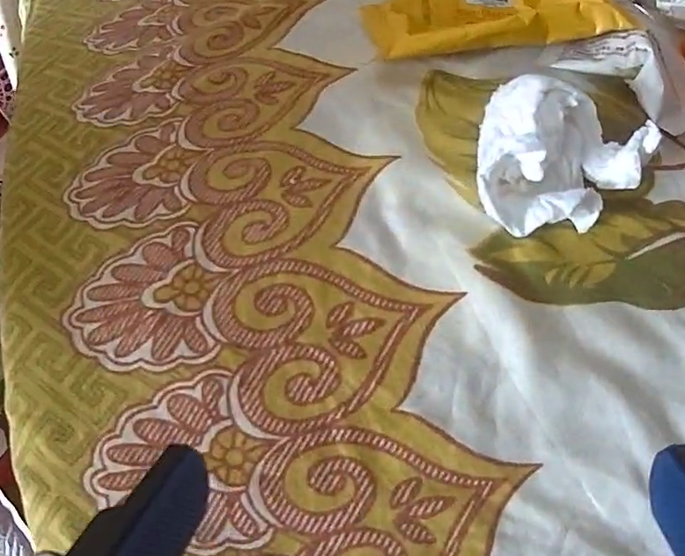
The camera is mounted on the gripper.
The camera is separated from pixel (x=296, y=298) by 17.9 cm.
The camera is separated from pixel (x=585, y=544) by 13.2 cm.
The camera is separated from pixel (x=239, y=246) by 19.0 cm.
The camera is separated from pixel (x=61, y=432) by 16.0 cm.
